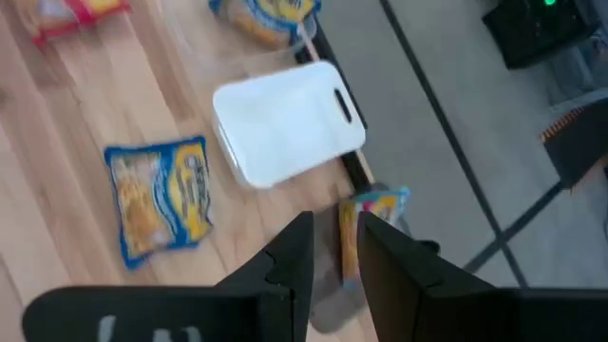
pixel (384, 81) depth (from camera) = 1.7 m
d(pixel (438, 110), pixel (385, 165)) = 0.6 m
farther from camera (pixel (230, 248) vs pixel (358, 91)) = pixel (358, 91)
